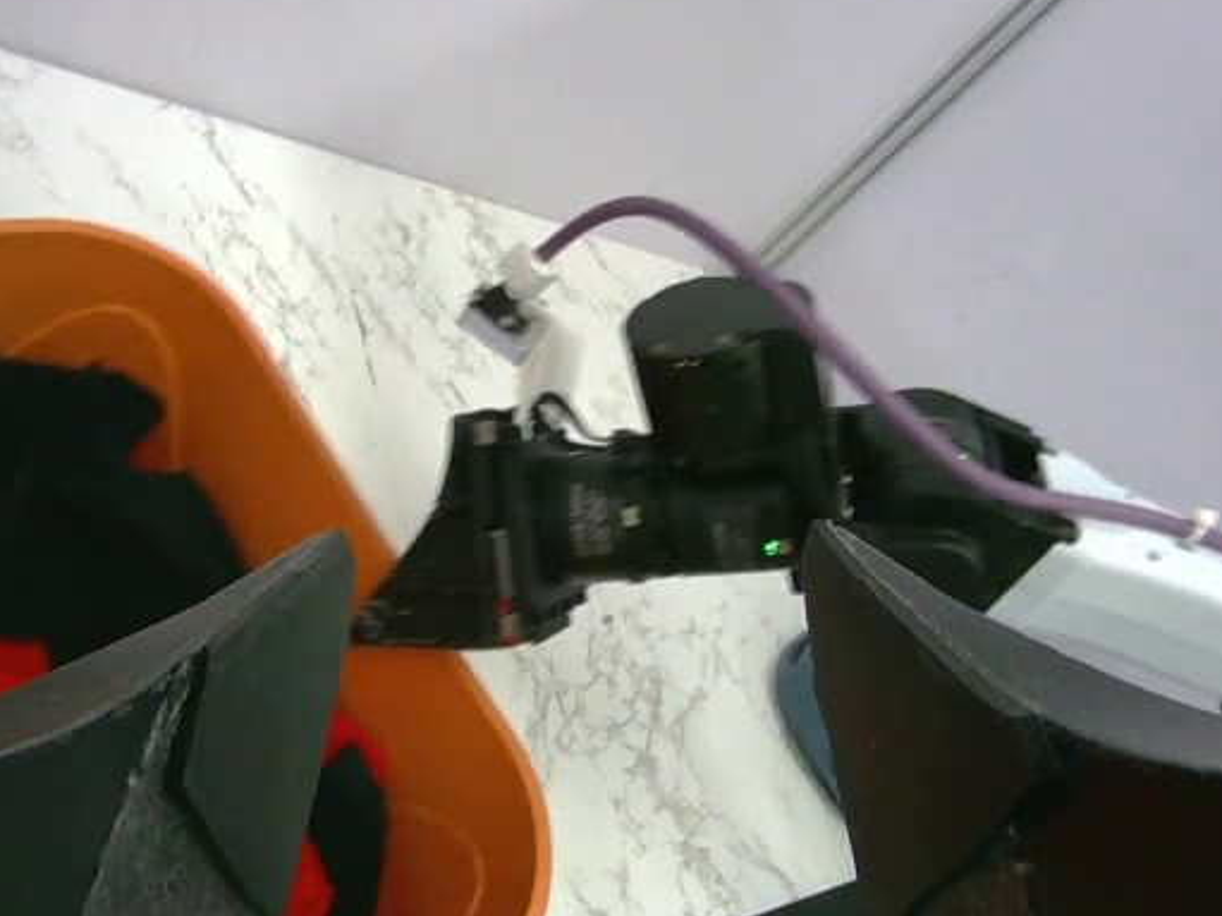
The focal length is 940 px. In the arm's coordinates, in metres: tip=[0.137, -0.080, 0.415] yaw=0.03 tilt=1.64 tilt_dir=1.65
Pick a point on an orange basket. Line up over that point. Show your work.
Orange basket: pixel (39, 290)
Going straight down, the gripper lands: below the image
Offset right in the image ~ -0.124 m
Offset up in the image ~ 0.246 m
Image right, in the arm's axes = (cos(yaw), sin(yaw)) = (cos(0.03), sin(0.03)) = (1.000, 0.030)
Image up, in the arm's axes = (-sin(yaw), cos(yaw)) = (-0.030, 1.000)
Move = offset right * image right + offset up * image up = -0.124 * (1.000, 0.030) + 0.246 * (-0.030, 1.000) = (-0.131, 0.242) m
Target = tip + move = (0.137, -0.080) + (-0.131, 0.242) = (0.006, 0.162) m
Length of the move = sqrt((-0.131)**2 + 0.242**2) = 0.275 m
Lined up before moving (within 0.02 m)? 0.275 >= 0.02, so no
